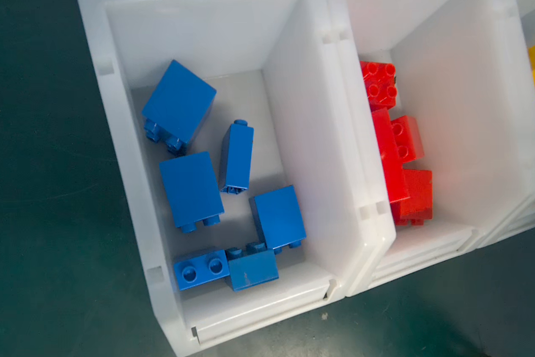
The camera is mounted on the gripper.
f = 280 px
To swap the places of the blue brick near <276, 210> and the small blue lego near <180, 101>, which way in the image must the small blue lego near <180, 101> move, right or left?
Answer: right
Would it be wrong to say the small blue lego near <180, 101> is in the right half of the picture?
Answer: yes
